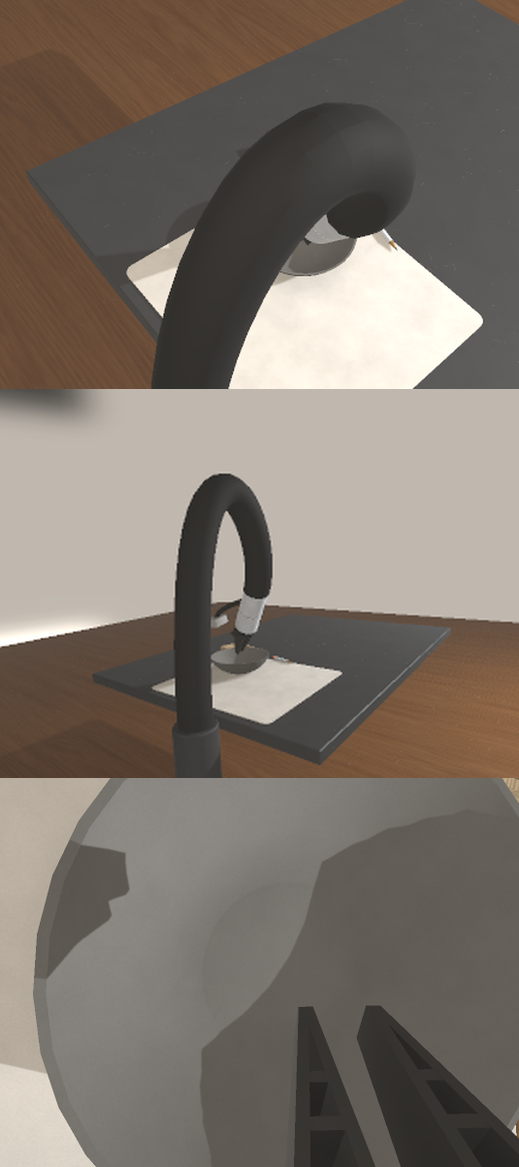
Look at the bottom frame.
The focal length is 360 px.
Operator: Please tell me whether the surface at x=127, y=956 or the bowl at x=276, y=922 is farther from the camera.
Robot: The bowl at x=276, y=922.
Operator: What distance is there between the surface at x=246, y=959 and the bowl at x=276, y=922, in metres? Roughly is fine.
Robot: 0.02 m.
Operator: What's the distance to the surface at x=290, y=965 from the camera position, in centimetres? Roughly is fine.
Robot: 15 cm.
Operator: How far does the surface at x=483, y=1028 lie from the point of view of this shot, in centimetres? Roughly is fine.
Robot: 15 cm.
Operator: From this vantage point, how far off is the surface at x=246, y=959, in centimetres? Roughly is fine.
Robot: 14 cm.
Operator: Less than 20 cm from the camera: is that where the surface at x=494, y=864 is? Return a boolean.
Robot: True
